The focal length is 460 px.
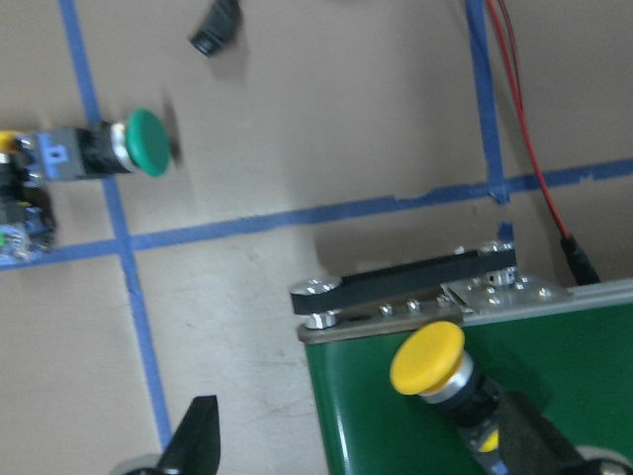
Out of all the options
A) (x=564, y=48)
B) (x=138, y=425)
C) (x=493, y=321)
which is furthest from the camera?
(x=138, y=425)

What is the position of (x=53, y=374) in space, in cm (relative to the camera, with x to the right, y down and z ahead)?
(-18.0, 9.2, 31.0)

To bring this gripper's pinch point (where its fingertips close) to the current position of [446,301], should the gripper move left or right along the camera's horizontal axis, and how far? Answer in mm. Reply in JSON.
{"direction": "right", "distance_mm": 50}

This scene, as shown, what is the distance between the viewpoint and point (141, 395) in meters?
0.309

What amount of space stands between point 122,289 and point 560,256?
280 millimetres

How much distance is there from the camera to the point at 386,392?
22.7cm

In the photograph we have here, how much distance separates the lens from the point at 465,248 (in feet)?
0.941

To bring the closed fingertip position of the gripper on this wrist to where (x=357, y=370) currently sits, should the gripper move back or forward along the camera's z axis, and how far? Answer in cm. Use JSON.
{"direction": "forward", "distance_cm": 6.5}

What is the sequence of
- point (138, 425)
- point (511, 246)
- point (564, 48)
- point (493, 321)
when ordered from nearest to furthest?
1. point (493, 321)
2. point (511, 246)
3. point (564, 48)
4. point (138, 425)

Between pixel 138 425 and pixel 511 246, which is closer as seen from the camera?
pixel 511 246

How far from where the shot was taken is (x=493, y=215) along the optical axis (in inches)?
11.15

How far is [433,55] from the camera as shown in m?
0.273

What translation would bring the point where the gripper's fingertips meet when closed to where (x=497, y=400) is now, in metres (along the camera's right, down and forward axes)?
(0.071, 0.018, 0.054)

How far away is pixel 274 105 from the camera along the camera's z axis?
0.281m

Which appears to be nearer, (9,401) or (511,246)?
(511,246)

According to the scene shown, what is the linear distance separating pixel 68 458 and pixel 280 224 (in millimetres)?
223

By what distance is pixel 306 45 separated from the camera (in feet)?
0.903

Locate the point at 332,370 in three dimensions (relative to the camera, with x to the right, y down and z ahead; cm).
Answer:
(0.7, 6.5, 22.7)

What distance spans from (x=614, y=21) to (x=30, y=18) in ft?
1.152

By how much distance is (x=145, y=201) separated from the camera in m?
0.293

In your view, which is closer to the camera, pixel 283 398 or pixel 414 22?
pixel 414 22

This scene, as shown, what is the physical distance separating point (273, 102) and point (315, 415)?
0.203m

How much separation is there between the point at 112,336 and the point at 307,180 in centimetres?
16.6

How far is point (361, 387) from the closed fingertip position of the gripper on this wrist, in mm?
69

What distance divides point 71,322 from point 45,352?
29 millimetres

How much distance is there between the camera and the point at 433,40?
0.272 m

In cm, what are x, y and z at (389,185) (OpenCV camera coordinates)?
(4.3, -3.3, 28.4)
